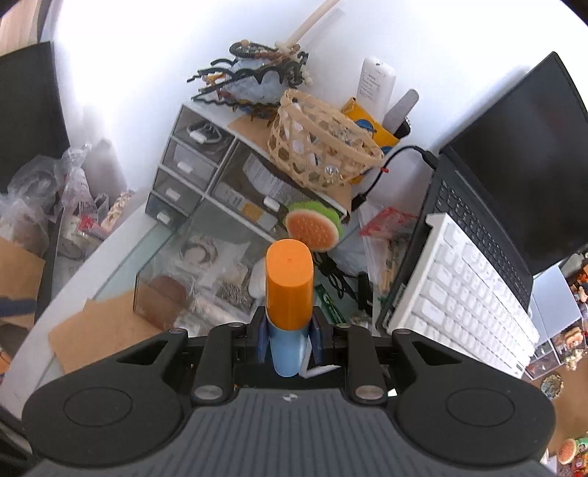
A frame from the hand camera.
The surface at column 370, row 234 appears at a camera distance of 33.5 centimetres.
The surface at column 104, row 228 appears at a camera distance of 43.2 centimetres.
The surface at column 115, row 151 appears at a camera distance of 49.8 centimetres.
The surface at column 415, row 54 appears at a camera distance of 27.8 centimetres.
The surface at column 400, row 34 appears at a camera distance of 26.6 centimetres.
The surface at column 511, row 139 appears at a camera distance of 25.0 centimetres.
